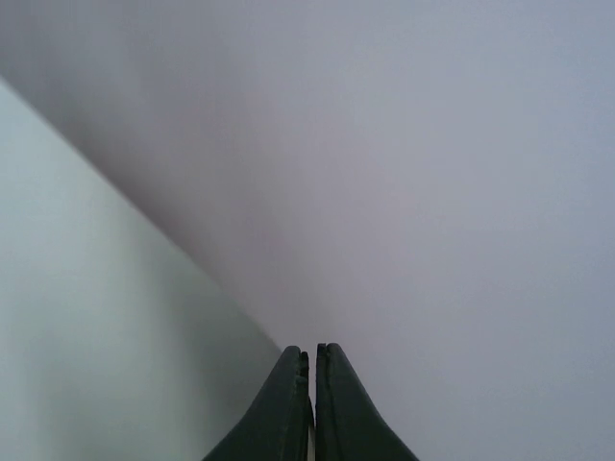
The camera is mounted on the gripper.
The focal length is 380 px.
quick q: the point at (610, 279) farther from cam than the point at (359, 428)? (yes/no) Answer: yes
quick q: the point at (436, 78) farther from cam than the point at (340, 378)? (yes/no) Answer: yes
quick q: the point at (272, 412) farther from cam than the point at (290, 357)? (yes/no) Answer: no
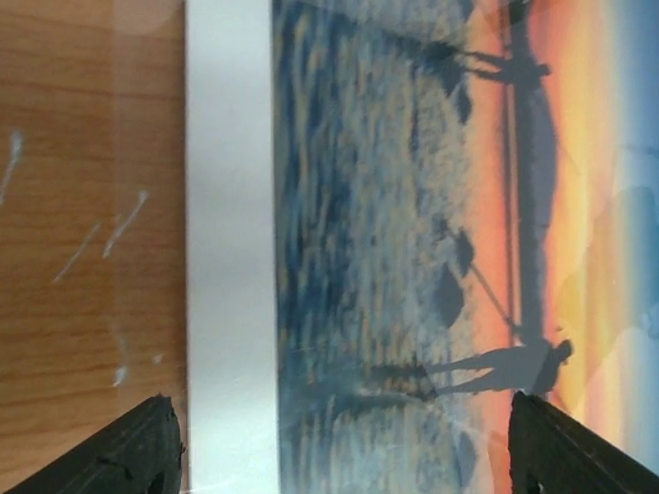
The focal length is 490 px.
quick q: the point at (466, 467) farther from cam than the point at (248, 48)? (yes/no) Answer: yes
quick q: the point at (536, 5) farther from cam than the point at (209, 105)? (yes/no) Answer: yes
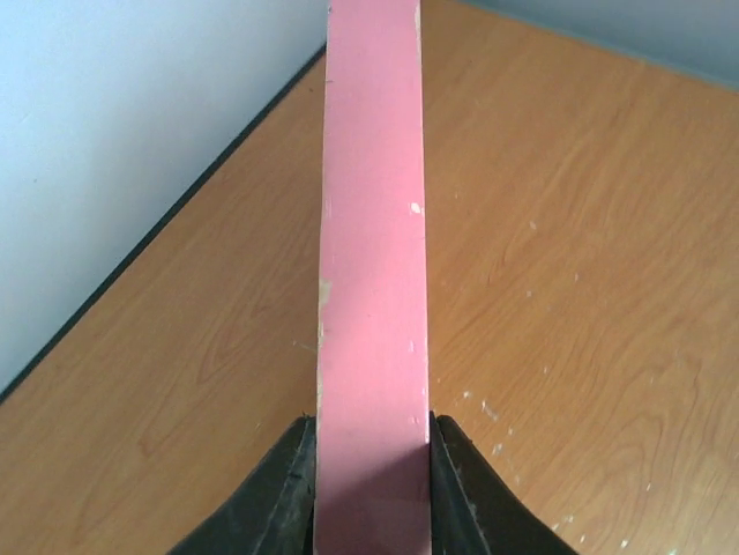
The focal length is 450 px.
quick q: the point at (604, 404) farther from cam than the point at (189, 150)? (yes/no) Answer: no
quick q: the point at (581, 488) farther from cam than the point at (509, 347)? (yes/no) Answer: no
